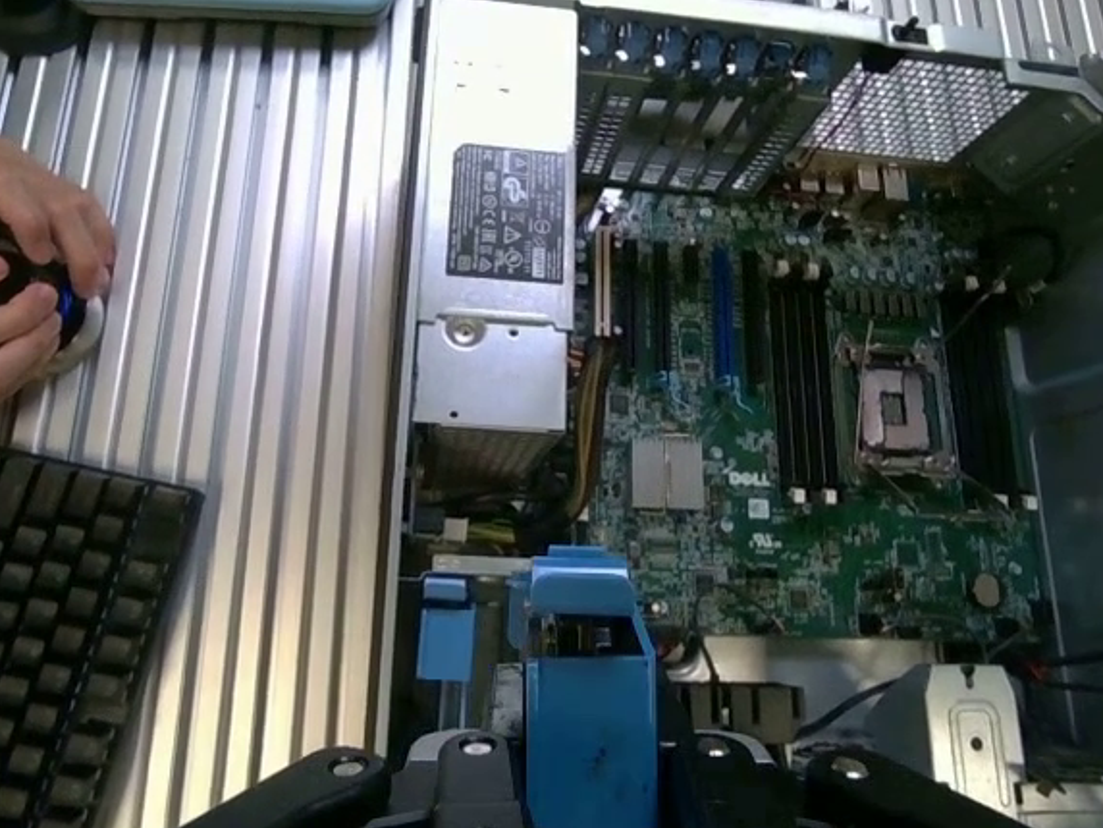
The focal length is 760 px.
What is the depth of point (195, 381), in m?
0.464
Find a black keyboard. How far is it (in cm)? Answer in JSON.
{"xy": [31, 616], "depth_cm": 38.4}
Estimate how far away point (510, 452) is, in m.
0.352
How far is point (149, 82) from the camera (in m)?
0.509
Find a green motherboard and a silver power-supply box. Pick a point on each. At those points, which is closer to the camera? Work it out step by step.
Green motherboard: at (785, 491), depth ≈ 46.4 cm
Silver power-supply box: at (494, 182), depth ≈ 33.3 cm
Comparison: 33.3 < 46.4
Answer: silver power-supply box
